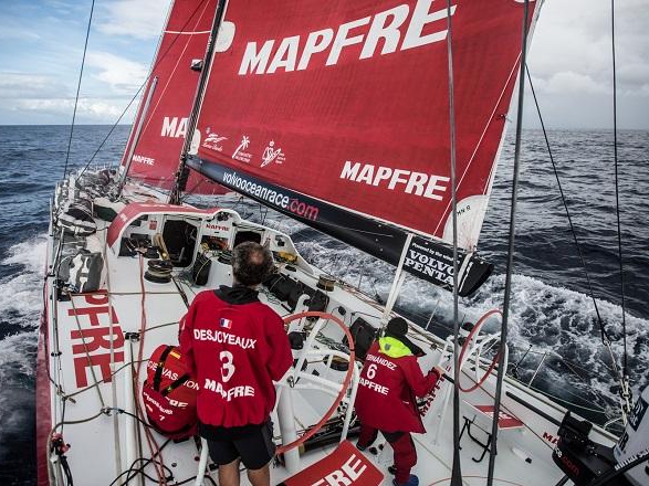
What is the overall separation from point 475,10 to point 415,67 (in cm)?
63

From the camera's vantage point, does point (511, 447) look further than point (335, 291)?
No

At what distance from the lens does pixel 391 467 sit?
3.19 meters

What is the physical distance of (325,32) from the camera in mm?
4280

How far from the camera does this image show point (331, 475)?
2.66 m

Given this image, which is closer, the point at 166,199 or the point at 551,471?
the point at 551,471

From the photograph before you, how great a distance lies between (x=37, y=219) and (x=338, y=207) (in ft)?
60.4

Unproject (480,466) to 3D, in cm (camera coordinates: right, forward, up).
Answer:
(142, 345, -205)

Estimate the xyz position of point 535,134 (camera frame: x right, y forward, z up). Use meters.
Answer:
(44.28, 79.83, 22.88)

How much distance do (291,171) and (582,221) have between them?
16.0 metres

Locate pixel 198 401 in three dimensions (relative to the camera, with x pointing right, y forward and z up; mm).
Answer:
(-641, 1875, -805)

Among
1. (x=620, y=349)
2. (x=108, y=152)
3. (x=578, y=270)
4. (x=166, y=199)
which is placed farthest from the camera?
(x=108, y=152)

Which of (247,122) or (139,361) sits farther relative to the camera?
(247,122)

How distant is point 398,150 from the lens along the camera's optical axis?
3514 mm

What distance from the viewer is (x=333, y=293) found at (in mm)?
5760

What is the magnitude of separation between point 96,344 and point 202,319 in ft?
9.97

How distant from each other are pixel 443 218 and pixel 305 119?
7.03ft

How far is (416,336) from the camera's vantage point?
4754 mm

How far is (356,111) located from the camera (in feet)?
12.8

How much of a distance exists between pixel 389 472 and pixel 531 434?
5.15ft

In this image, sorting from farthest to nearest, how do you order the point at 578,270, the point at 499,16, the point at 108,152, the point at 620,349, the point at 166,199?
the point at 108,152 → the point at 578,270 → the point at 166,199 → the point at 620,349 → the point at 499,16

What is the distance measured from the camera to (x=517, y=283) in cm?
1086

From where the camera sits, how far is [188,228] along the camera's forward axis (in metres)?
7.07
